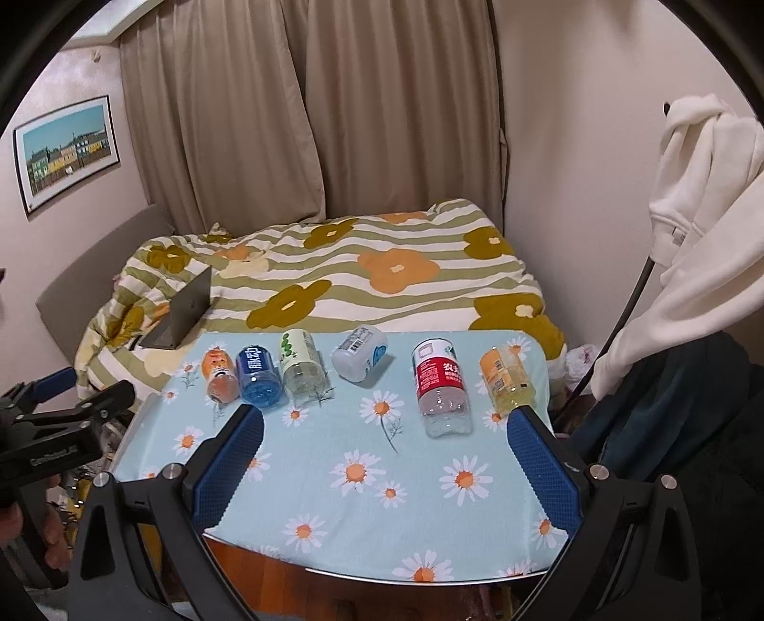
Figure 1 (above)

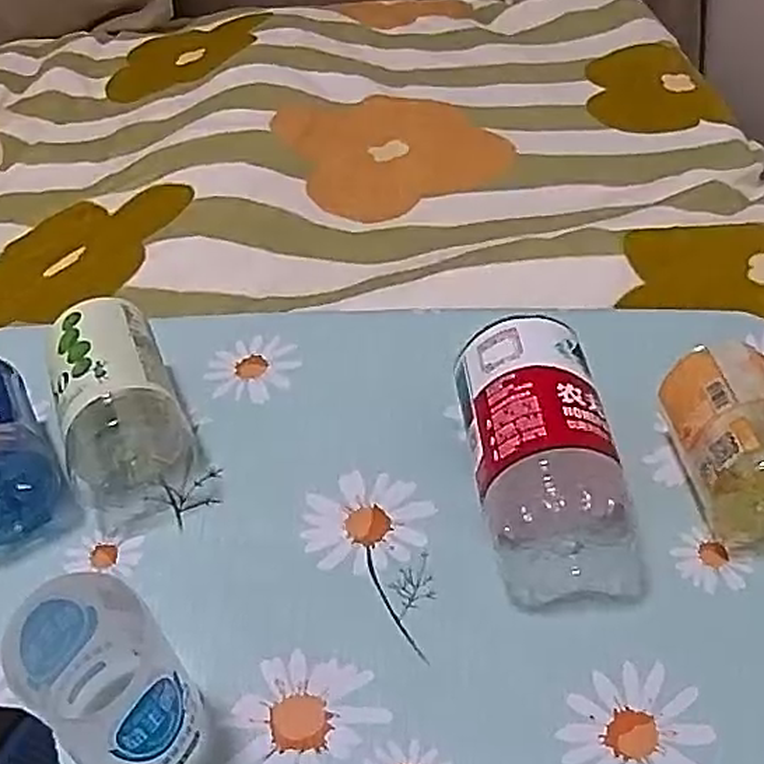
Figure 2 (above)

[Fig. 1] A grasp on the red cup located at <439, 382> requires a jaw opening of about 6 cm.
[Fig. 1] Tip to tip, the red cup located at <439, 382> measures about 14 cm.
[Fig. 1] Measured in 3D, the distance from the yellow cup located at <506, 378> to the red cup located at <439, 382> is 9 cm.
